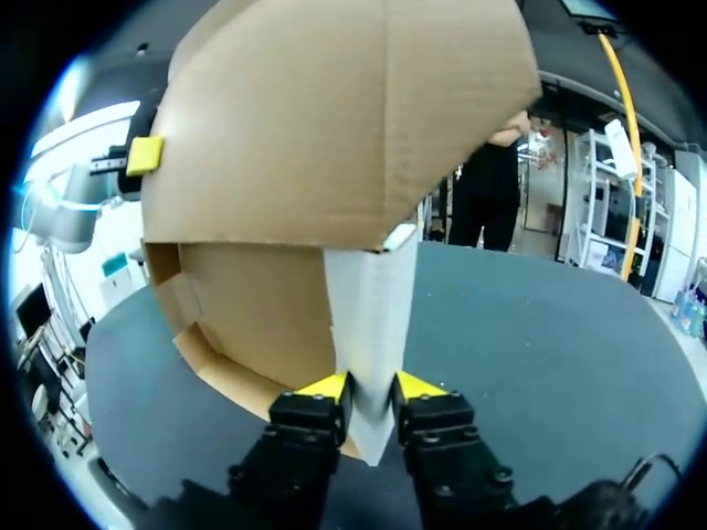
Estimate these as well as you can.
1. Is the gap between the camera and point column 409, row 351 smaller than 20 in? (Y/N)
Y
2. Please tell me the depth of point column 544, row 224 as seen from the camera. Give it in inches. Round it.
~108 in
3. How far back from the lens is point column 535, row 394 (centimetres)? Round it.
~15 cm
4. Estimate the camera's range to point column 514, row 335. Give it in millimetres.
~222 mm
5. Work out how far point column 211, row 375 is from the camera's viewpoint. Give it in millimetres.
~179 mm
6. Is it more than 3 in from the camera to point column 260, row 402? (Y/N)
Y
